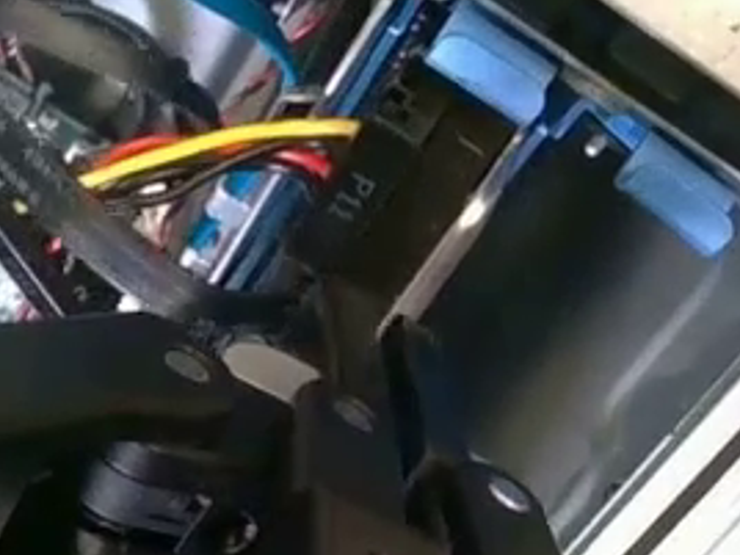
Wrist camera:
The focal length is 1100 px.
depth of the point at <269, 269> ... 0.166 meters
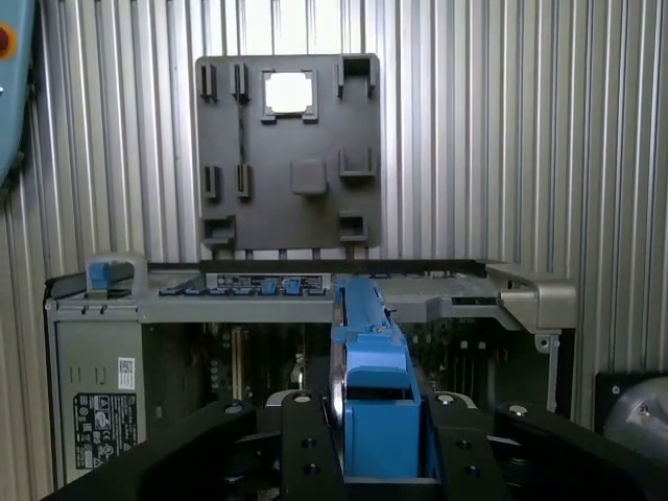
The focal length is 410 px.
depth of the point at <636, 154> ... 0.480 meters
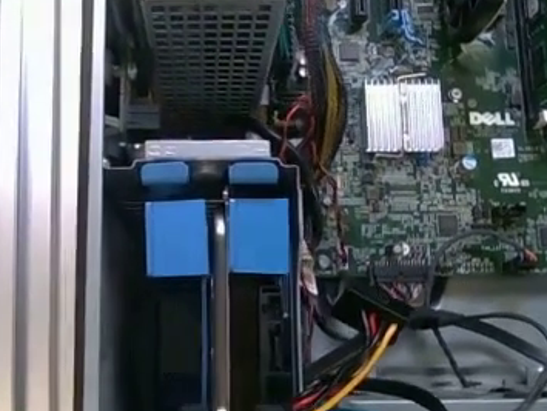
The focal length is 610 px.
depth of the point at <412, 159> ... 0.373 meters
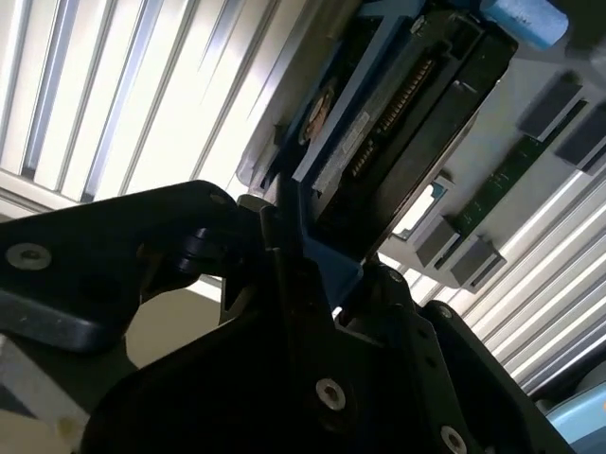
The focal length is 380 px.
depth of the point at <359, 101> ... 0.116 meters
